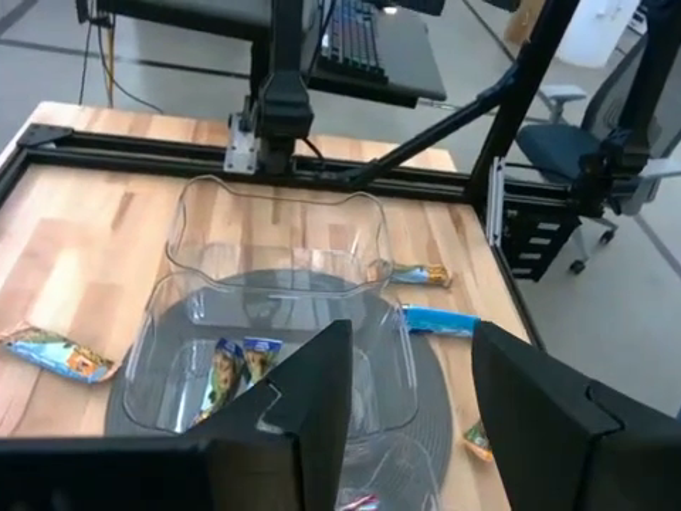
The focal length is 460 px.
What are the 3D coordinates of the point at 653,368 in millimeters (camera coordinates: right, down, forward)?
(1217, 439, 1692)

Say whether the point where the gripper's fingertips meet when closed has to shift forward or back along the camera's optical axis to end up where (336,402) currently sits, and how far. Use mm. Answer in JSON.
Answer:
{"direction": "back", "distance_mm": 24}

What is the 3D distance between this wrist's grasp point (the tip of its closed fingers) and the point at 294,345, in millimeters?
467

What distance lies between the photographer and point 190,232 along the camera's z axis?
0.670 meters

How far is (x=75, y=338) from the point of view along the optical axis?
1.726 feet

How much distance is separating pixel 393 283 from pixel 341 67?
0.530 metres

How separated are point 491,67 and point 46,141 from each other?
11.042ft

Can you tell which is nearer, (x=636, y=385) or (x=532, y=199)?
(x=532, y=199)

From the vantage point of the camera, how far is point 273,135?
70.7 centimetres

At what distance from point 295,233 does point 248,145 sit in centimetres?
20.1

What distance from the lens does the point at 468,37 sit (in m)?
3.753

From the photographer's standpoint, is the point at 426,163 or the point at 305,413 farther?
the point at 426,163

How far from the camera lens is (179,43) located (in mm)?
2972

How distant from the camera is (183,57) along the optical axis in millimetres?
2850

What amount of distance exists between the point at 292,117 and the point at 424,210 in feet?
0.905

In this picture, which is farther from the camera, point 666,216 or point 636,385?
point 666,216

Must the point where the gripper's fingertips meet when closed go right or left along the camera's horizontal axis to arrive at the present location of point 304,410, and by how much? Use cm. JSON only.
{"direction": "left", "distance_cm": 2.3}

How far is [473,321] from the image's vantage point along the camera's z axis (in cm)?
61.0

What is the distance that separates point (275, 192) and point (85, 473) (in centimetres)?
74.3

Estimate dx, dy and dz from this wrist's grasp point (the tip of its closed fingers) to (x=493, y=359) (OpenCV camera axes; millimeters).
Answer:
(12, 0, -20)

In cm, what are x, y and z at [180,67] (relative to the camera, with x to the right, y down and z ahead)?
(-92.7, -109.8, 274.7)

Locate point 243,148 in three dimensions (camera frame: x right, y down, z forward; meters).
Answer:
(-0.163, -0.181, 0.790)

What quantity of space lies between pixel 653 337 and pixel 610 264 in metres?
0.414

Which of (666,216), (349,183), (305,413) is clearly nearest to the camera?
(305,413)

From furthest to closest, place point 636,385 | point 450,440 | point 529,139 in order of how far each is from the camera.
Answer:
point 529,139 > point 636,385 > point 450,440

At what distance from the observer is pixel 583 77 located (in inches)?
140.69

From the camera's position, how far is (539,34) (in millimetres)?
626
